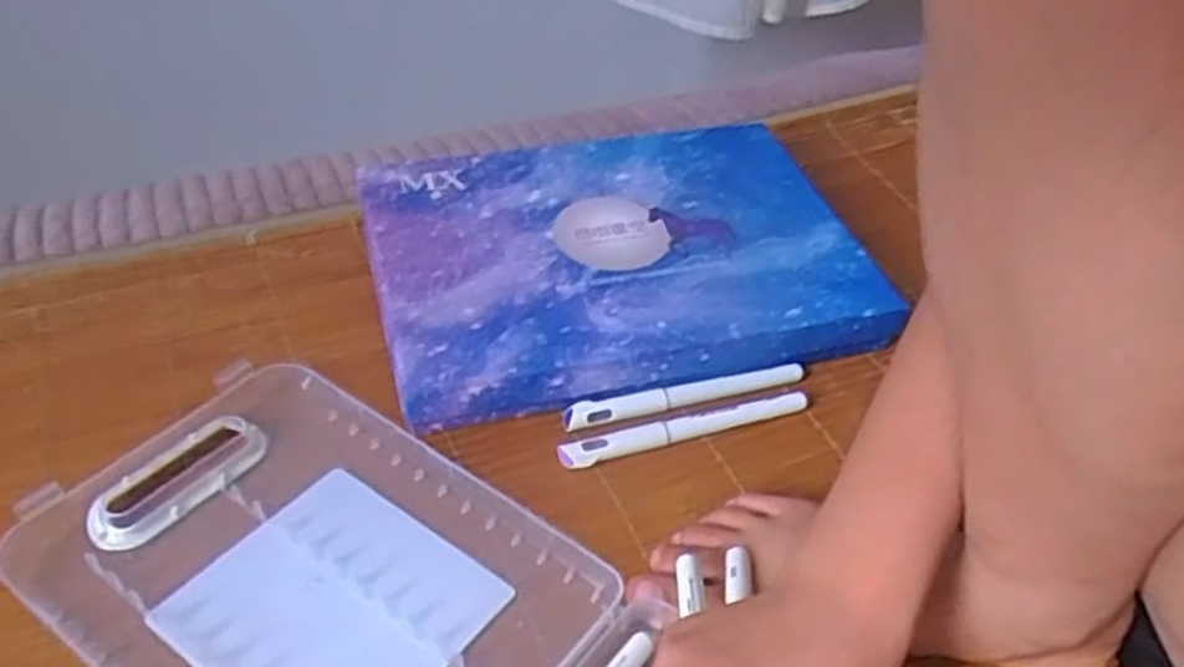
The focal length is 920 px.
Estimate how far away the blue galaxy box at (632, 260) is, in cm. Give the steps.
Opposite edges: (398, 387), (908, 299)
True size ≈ 29.4 cm
Size in pixels = sqrt((908 - 398)^2 + (387 - 299)^2) = 518 px
Distance = focal length * true size / size in pixels = 920 * 29.4 / 518 = 52.2 cm
